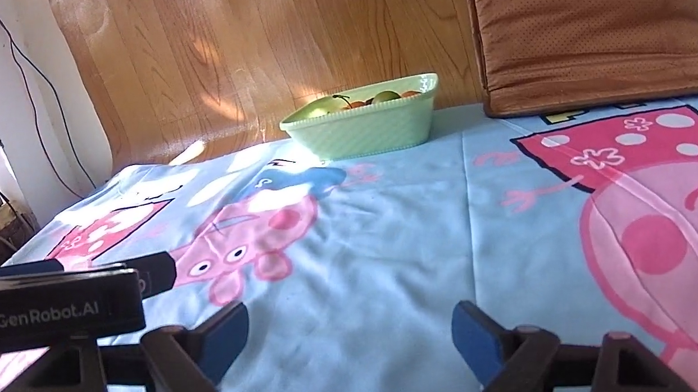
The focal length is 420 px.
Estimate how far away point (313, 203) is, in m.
0.360
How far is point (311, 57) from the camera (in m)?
0.587
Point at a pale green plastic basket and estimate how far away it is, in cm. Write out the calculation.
Pixel: (397, 123)
Endpoints: (291, 137), (432, 106)
Apparent span = sqrt((432 - 291)^2 + (137 - 106)^2) = 144 px
True span ≈ 15.1 cm
Distance = focal length * true span / apparent span = 420 * 15.1 / 144 = 44.0 cm
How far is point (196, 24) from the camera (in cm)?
59.1
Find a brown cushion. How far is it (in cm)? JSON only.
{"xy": [587, 12], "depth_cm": 45.0}
